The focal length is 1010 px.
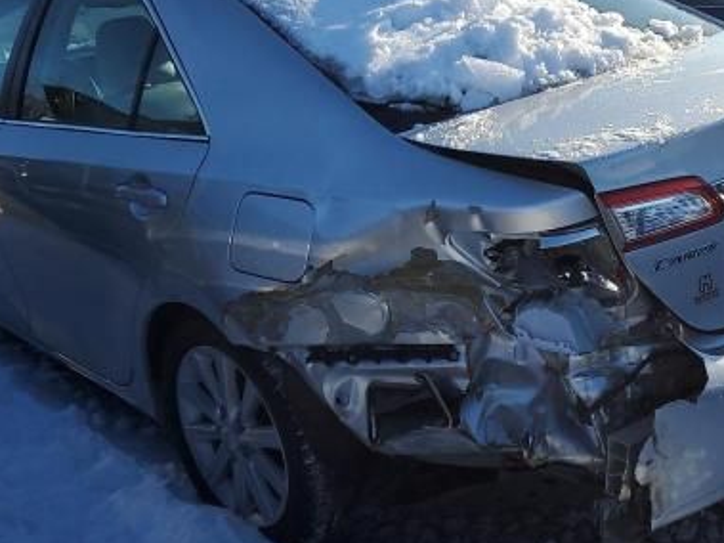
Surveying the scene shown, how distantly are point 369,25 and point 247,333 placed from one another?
85cm

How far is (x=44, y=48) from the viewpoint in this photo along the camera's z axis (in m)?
3.35

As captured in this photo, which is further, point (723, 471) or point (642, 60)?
point (642, 60)

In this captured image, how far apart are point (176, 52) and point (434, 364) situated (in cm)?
118

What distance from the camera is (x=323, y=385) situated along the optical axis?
2.36 meters

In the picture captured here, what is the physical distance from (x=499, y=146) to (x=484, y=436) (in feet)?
2.02

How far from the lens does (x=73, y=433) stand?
3458 mm

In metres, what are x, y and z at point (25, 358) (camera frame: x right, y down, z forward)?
(-1.36, 0.35, 4.15)

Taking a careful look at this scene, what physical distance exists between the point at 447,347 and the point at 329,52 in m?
0.81

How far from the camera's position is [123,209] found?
9.33 ft

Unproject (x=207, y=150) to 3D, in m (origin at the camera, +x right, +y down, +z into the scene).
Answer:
(-0.40, -0.31, 2.58)

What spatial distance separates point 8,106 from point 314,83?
1.53 metres

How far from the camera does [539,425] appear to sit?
82.7 inches

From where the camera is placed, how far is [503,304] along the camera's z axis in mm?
2072

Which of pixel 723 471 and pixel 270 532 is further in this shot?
pixel 270 532

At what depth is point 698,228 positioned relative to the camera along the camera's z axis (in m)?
2.11

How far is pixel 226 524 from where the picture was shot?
2796 millimetres

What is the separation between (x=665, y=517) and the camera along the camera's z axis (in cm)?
213

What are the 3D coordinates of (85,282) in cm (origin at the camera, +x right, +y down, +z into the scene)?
(-85, 3, 314)

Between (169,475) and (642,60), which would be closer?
(642,60)

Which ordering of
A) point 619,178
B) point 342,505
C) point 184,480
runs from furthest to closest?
point 184,480 → point 342,505 → point 619,178

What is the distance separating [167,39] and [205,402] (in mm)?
1018

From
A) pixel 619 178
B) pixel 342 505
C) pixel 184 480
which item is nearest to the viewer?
pixel 619 178
